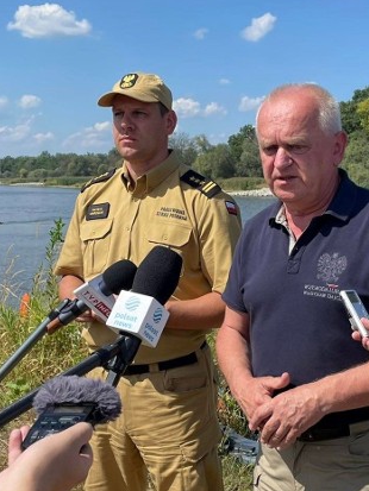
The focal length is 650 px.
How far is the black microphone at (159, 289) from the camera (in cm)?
185.5
